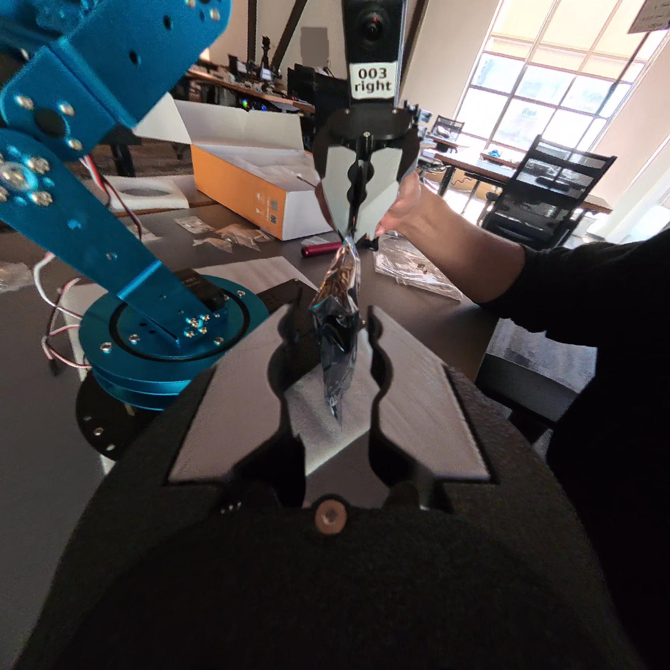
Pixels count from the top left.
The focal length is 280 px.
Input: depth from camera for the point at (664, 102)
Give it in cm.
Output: ~385.9 cm
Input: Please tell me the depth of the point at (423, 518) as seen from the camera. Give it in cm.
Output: ~5.1 cm
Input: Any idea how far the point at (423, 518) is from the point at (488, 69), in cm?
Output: ~701.4 cm
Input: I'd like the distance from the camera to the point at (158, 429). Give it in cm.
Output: ~7.2 cm
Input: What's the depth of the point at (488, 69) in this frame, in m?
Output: ~4.755 m
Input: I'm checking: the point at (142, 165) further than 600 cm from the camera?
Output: no
